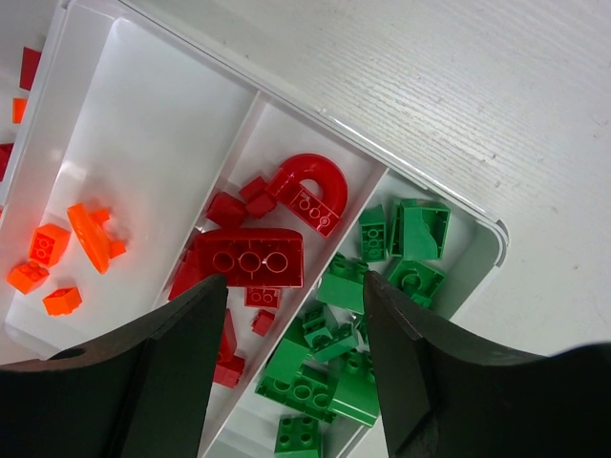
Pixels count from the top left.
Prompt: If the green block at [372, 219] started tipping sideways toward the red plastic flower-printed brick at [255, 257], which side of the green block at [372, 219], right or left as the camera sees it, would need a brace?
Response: left

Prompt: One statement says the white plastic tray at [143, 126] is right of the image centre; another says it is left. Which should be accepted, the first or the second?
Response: the second

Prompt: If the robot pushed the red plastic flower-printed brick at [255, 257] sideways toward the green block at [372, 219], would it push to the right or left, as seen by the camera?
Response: right

